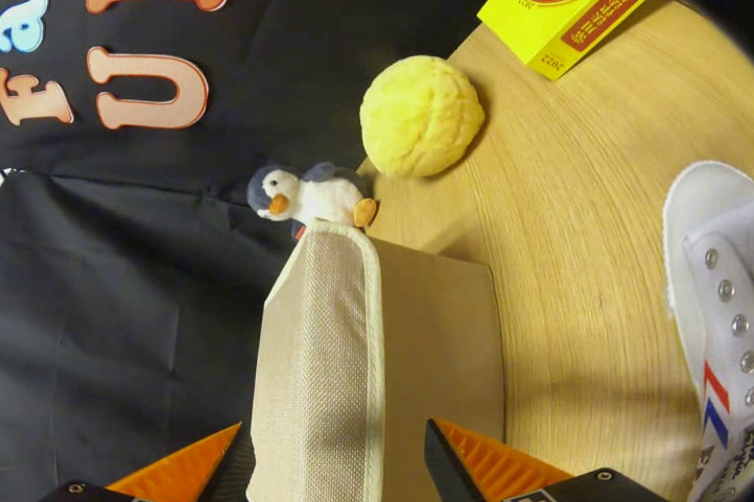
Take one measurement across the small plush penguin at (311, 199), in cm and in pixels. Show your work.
Physical size ≈ 20.0 cm
Opposite edges: (249, 204), (368, 196)
Size in pixels = √((368 - 249)² + (204 - 196)²) = 119 px
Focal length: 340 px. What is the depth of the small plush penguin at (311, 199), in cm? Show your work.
Depth = focal length × physical size / size in pixels = 340 × 20.0 / 119 = 57.1 cm
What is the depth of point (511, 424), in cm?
23.2
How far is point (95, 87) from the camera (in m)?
0.52
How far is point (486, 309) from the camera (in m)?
0.26
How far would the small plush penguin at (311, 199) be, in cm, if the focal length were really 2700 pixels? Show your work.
Depth = focal length × physical size / size in pixels = 2700 × 20.0 / 119 = 453.8 cm
